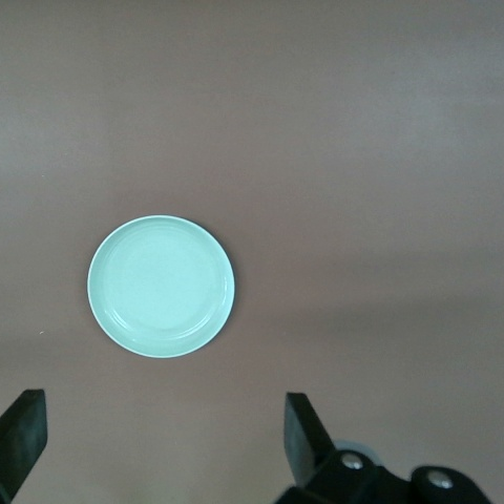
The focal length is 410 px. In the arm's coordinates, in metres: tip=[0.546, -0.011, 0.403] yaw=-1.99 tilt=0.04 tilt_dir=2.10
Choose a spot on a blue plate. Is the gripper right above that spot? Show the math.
Blue plate: pixel (162, 282)
Where the gripper would land: (192, 254)
Gap right in the image ≈ -0.042 m
Gap up in the image ≈ -0.041 m
Image right, in the arm's axes = (cos(yaw), sin(yaw)) = (cos(-1.99), sin(-1.99)) = (-0.407, -0.913)
Image up, in the arm's axes = (-sin(yaw), cos(yaw)) = (0.913, -0.407)
Move = gap right · image right + gap up · image up = -0.042 · (-0.407, -0.913) + (-0.041) · (0.913, -0.407) = (-0.020, 0.055) m
Goal = tip + move = (0.546, -0.011) + (-0.020, 0.055) = (0.526, 0.044) m
Length of the move = √((-0.020)² + 0.055²) = 0.059 m
Lined up (within 0.02 m)? 0.059 ≥ 0.02, so no
